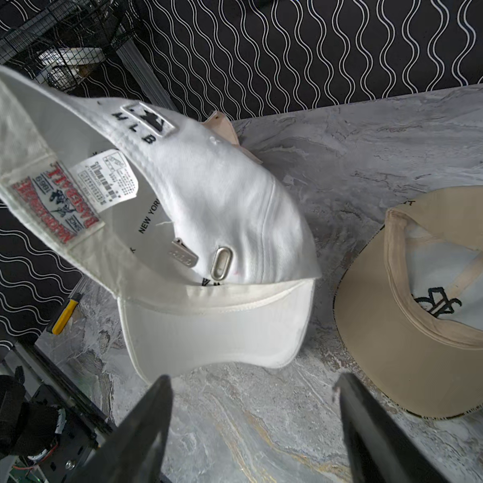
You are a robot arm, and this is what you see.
Query: Would the left-right distance between the beige cap near 427,356 and the white cap near 218,179 start shrinking if the beige cap near 427,356 rolled toward the left of the picture?
Result: Yes
Query: If the photo were rotated 180 degrees, which side of the beige cap near 427,356 would the white cap near 218,179 be on, left or right?
Result: Right
